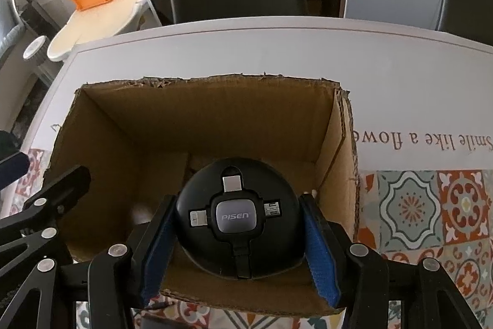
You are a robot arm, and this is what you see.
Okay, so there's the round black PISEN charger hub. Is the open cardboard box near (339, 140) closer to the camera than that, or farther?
farther

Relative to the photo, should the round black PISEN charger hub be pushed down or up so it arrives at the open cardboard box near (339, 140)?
up

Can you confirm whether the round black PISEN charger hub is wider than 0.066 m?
no

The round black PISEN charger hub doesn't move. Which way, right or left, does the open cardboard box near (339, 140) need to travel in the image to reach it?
left

